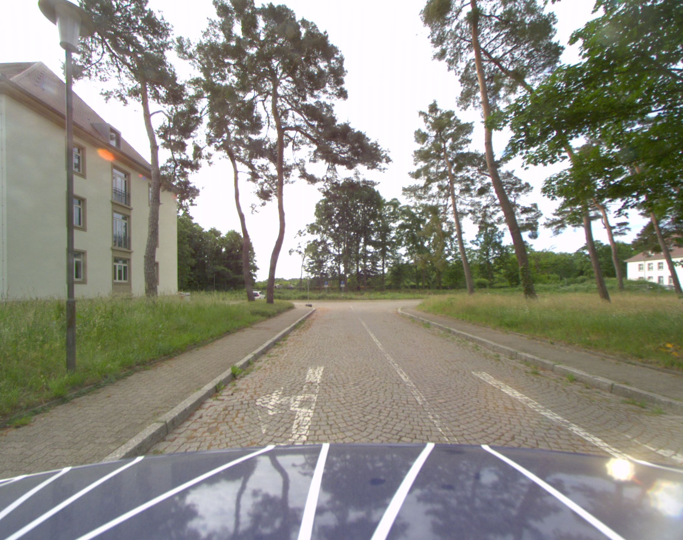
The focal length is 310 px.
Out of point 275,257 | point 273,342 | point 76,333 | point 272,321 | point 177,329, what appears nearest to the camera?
point 76,333

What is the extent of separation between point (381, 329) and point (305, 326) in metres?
3.51

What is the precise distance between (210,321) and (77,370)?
5726 mm

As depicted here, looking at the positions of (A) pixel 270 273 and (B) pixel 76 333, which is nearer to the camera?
(B) pixel 76 333

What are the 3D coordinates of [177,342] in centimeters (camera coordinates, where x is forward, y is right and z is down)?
(726, -400, 177)

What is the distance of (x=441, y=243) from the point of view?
3570cm

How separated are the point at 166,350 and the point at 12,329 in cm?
251

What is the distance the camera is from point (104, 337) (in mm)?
5828

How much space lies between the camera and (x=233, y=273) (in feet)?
235

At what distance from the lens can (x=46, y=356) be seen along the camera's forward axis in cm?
485

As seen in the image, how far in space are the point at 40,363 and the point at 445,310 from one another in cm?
1668

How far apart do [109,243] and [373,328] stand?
820 inches

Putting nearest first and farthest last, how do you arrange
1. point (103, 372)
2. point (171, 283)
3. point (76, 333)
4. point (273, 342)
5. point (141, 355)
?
point (103, 372), point (141, 355), point (76, 333), point (273, 342), point (171, 283)

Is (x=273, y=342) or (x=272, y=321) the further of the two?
(x=272, y=321)

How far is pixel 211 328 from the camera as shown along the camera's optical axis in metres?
9.85

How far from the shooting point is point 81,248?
19.7 meters

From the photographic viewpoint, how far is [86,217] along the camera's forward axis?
66.4 ft

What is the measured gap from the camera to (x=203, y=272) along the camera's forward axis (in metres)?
74.5

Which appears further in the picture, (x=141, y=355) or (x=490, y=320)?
(x=490, y=320)

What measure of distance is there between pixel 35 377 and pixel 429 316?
17054 mm

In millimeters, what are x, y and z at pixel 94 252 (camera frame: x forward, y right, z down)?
(20687, -17013, -1173)

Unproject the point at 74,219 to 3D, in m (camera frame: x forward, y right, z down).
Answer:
(19.38, -17.21, -3.22)

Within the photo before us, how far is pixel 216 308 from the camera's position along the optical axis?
37.2 ft
